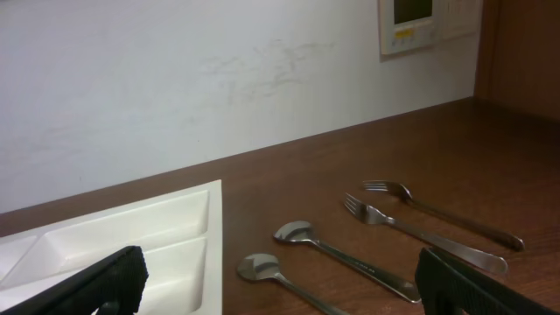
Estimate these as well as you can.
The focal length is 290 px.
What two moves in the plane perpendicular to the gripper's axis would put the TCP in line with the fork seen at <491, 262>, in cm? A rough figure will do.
Right: 21 centimetres, down: 14 centimetres.
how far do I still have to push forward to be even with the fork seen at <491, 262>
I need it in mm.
~137 millimetres.
